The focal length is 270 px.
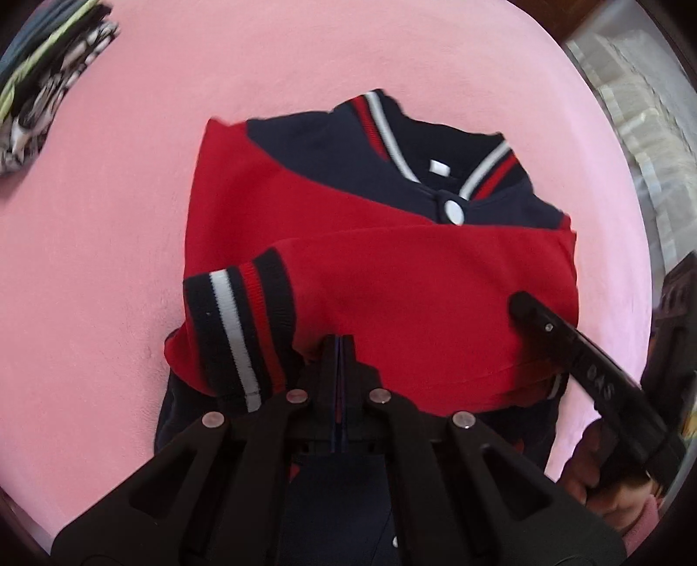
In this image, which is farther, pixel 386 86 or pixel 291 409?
pixel 386 86

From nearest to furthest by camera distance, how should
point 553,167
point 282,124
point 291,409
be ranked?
point 291,409, point 282,124, point 553,167

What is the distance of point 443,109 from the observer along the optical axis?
19.5 centimetres

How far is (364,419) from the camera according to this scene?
73 mm

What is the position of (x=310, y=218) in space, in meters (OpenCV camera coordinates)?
(-0.016, -0.033, 0.151)

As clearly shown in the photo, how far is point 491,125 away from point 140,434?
0.378 metres

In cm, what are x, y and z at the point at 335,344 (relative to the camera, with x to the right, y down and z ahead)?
(-0.1, 3.1, 11.8)

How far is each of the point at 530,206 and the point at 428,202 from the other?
0.107 metres

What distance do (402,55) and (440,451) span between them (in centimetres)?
31.8

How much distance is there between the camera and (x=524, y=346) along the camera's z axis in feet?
0.480

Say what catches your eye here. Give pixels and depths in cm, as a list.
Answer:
- navy jacket (391, 282): 13.9 cm
- pink bed (109, 261): 12.1 cm
- striped cuff (234, 331): 11.4 cm

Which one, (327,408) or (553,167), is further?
(553,167)

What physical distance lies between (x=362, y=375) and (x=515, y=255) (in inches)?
5.57

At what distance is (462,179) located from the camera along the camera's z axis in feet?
0.574

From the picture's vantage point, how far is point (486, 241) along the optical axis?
0.154 m

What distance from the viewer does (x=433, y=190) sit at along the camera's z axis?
0.568ft

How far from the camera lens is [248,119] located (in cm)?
15.5

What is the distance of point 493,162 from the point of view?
17.8cm
